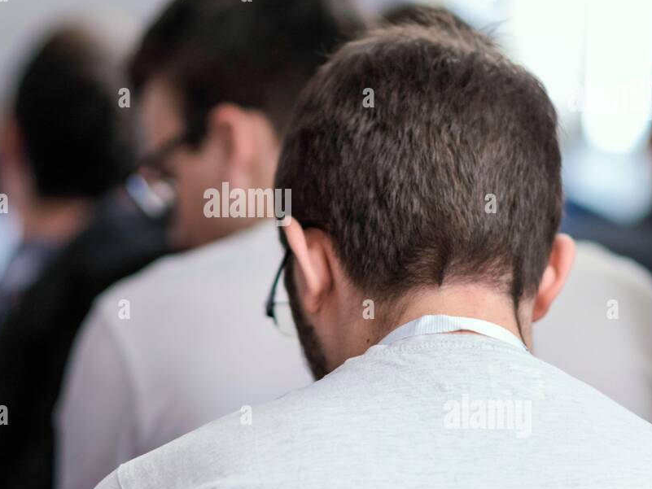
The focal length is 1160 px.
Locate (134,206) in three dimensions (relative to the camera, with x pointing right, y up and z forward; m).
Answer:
(-0.33, 0.07, 1.96)

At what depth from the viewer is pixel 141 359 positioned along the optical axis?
1398 millimetres

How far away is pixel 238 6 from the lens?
158 cm

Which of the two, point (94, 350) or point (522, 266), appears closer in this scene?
point (522, 266)

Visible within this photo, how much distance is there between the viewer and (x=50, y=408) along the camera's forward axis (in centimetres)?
178

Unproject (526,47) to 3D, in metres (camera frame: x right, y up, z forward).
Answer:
(0.73, 0.73, 4.33)

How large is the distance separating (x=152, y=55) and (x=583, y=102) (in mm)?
2967

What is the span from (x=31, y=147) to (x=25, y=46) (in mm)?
3270

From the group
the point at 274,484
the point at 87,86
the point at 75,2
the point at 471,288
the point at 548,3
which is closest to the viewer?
the point at 274,484

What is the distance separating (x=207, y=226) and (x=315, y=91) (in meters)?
0.63

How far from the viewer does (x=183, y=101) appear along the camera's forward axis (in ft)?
5.21

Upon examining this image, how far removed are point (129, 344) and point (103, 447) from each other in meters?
0.14

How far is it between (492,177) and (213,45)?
28.9 inches

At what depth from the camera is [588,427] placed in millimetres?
788

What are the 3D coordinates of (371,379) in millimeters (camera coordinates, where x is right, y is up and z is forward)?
(31, -94, 807)

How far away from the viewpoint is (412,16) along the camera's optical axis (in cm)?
161

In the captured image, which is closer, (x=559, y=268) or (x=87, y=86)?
(x=559, y=268)

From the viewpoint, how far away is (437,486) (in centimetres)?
73

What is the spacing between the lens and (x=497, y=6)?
436 centimetres

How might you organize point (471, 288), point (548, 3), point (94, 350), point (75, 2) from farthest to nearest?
point (75, 2), point (548, 3), point (94, 350), point (471, 288)

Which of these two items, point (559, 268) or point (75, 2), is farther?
point (75, 2)

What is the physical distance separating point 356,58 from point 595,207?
2.36 meters

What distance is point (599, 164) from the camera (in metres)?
4.42
